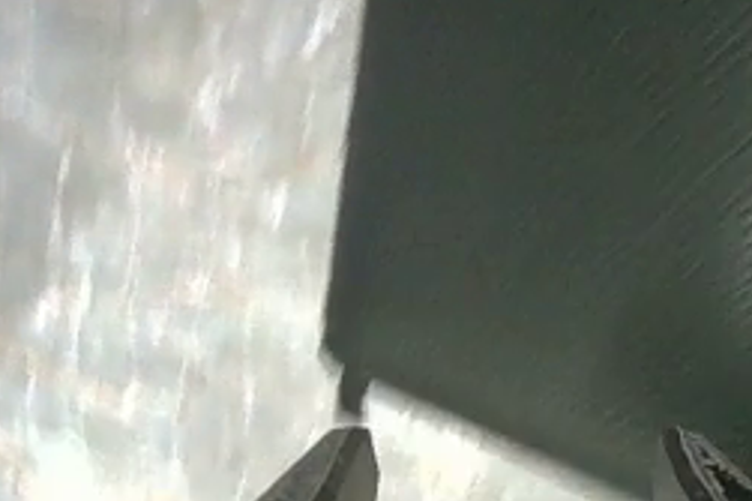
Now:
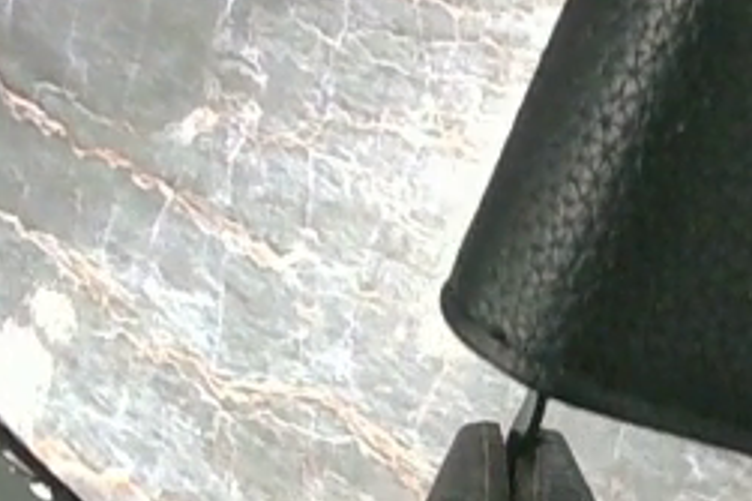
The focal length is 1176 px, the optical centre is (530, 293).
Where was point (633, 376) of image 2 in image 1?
moved
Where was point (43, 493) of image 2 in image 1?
out of view
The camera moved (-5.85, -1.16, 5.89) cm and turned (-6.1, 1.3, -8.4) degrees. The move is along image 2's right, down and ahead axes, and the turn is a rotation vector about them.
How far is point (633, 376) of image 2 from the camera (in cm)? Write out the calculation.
Same point in image 1: it moved, so can't triangulate
Estimated depth ≈ 12.4 cm
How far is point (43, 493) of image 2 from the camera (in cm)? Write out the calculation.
Same point in image 1: out of view, so can't triangulate
Estimated depth ≈ 25.1 cm
